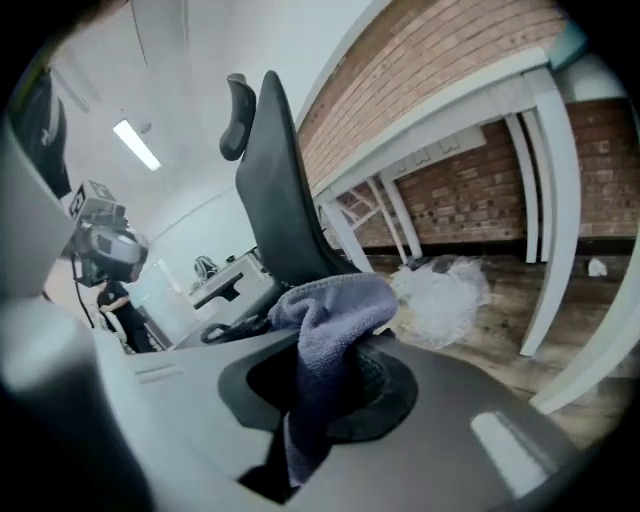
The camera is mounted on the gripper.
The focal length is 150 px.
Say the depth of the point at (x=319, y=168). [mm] 1346
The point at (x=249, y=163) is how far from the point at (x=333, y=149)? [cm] 93.9
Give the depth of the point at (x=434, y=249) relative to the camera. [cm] 92.6
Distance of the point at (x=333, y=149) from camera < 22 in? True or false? False.
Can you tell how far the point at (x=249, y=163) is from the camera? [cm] 41.4
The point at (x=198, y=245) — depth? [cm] 247.5
